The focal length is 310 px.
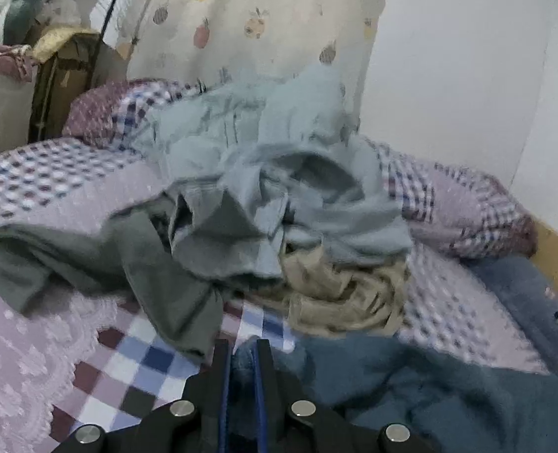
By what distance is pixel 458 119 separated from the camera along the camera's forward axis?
4.311ft

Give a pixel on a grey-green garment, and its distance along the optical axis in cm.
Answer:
[155,268], 26.8 cm

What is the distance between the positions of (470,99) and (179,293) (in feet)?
5.494

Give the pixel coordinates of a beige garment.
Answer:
(343,293)

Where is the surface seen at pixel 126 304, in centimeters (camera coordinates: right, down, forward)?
(-14.6, 7.3, 26.2)

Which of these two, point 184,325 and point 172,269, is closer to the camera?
point 184,325

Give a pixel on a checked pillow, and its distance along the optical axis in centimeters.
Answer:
(472,209), 99.2 centimeters

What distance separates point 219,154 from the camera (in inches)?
25.93

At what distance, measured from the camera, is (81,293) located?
244 mm

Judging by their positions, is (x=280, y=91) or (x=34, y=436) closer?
(x=34, y=436)

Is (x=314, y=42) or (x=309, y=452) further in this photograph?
(x=314, y=42)

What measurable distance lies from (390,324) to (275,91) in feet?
2.090

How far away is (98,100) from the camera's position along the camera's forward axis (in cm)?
80.8

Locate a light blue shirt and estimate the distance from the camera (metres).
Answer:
(294, 194), 0.486 metres

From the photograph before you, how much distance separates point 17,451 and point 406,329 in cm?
52.5

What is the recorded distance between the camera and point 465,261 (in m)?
1.133

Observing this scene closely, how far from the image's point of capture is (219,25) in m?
1.189

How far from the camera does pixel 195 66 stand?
1255 mm

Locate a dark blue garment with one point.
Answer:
[467, 402]

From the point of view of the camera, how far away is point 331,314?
1.151 ft

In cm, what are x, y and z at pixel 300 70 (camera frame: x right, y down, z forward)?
(11.8, -71.6, 127.0)

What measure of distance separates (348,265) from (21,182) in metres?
0.615
